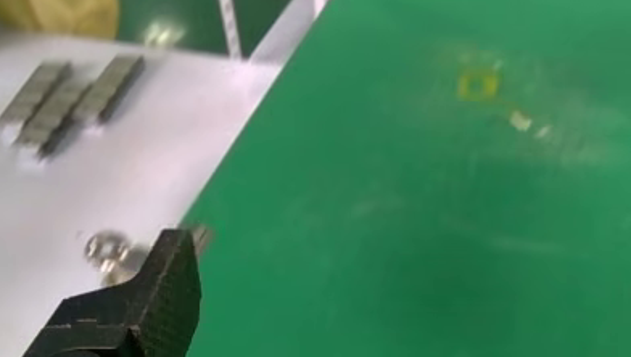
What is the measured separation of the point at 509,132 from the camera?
516 mm

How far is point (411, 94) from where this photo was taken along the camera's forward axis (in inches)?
21.94

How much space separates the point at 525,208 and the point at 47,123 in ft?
1.565

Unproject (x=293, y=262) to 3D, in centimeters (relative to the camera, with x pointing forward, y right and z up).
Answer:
(43.5, -1.3, -5.3)

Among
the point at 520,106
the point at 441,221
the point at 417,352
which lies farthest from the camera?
the point at 520,106

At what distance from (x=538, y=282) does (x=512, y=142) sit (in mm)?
131

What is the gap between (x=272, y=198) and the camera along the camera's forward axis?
18.77 inches

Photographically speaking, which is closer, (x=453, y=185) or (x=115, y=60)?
(x=453, y=185)

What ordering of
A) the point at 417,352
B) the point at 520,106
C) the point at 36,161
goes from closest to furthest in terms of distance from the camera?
the point at 417,352
the point at 520,106
the point at 36,161

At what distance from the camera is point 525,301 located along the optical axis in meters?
0.405

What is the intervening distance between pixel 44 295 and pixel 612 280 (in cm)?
41.6

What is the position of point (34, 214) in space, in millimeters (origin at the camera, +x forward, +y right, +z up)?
(630, -244, -32)

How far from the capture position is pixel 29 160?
690mm

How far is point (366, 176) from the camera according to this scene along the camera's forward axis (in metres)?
0.490

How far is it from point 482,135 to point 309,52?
17.6 centimetres

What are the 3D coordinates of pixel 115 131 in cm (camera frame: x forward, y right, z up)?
(72.3, -19.9, 4.7)

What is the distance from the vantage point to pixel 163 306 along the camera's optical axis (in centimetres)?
13.4

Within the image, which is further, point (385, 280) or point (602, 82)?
point (602, 82)

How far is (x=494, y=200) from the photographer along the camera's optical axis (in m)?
0.466

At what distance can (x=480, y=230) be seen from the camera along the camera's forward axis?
0.446 metres

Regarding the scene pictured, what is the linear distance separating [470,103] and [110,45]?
0.479 meters

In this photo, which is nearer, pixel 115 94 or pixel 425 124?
pixel 425 124

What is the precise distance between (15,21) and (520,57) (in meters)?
0.616
